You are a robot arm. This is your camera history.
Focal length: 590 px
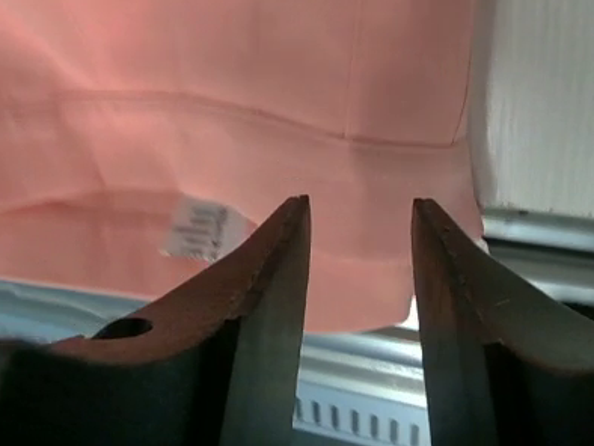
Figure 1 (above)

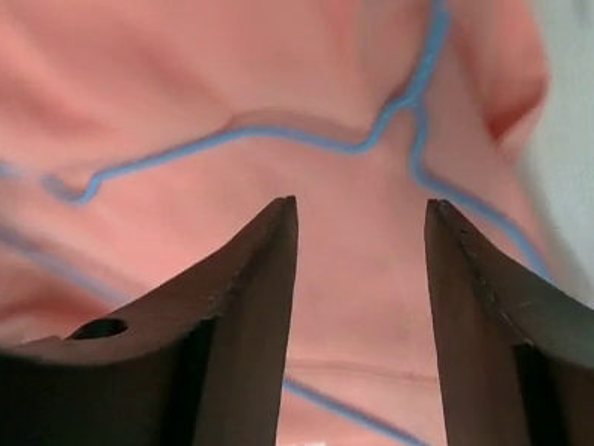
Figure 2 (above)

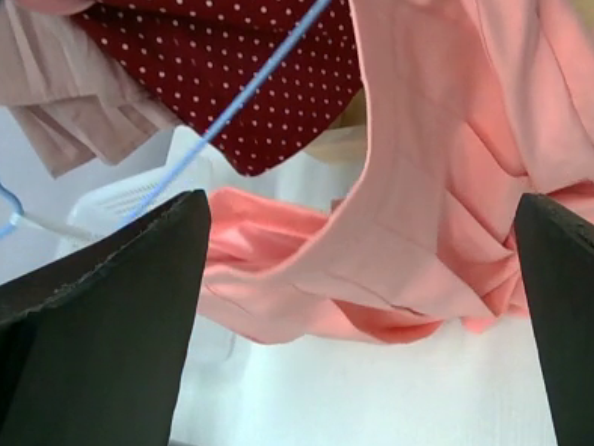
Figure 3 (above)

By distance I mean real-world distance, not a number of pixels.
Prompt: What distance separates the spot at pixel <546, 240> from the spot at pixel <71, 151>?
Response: 15.3 inches

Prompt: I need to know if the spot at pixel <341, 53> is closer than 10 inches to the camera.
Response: no

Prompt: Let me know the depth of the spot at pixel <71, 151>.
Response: 17.2 inches

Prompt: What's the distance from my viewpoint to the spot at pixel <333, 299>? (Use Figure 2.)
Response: 10.4 inches

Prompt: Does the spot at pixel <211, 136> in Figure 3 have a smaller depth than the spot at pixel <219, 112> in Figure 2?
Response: no

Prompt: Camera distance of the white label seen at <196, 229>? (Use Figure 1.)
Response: 10.3 inches

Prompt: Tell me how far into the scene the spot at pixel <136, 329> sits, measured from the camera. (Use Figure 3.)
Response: 4.4 inches

